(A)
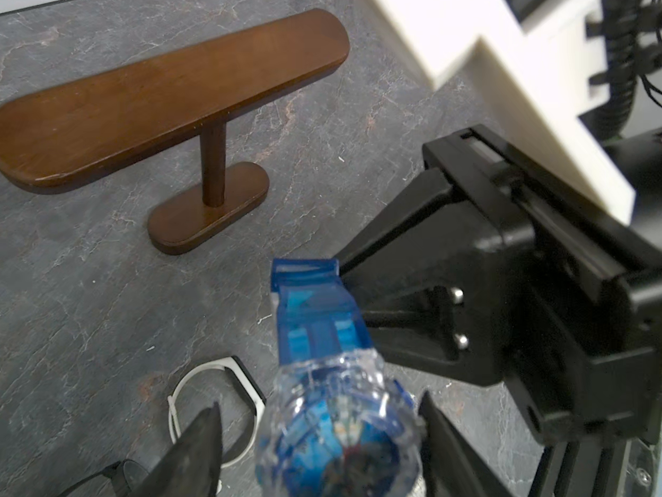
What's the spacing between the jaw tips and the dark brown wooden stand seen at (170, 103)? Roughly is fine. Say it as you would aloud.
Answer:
One hundred eighty-two millimetres.
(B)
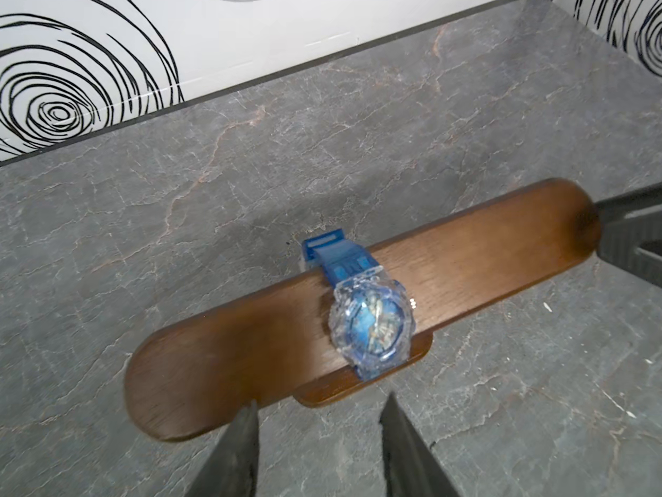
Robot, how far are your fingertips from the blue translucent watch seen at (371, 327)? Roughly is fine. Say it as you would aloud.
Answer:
Sixty-one millimetres.
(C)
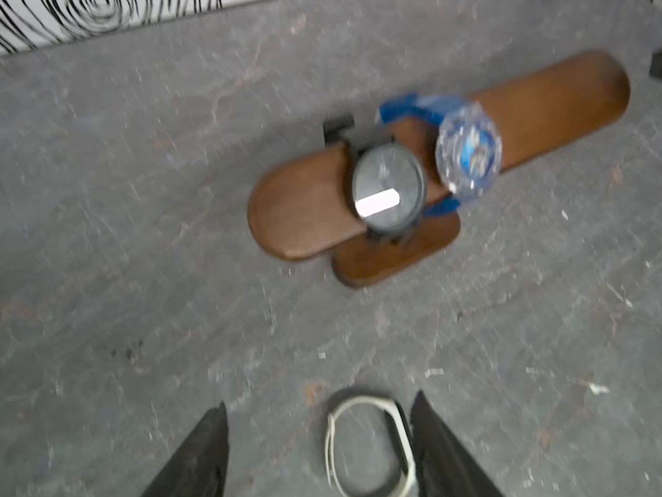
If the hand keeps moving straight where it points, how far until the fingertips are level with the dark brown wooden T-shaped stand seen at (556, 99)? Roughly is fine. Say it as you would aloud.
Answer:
One hundred fifty-four millimetres.
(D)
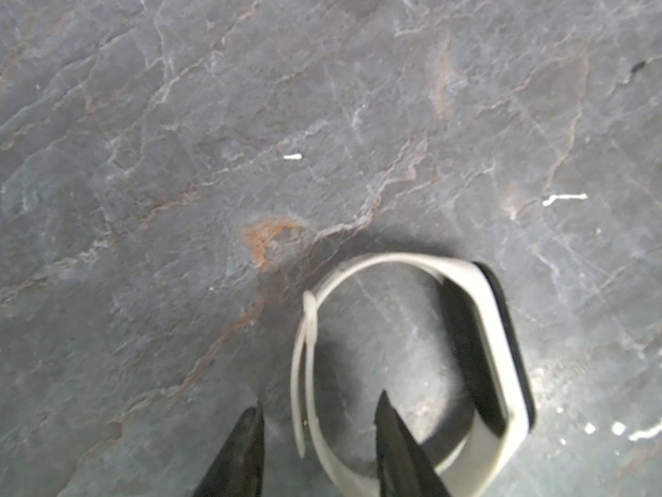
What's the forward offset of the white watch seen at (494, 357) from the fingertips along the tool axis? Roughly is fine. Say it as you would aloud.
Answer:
Seven millimetres.
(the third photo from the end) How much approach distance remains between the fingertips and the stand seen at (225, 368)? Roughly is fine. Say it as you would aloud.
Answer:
Fifty millimetres.
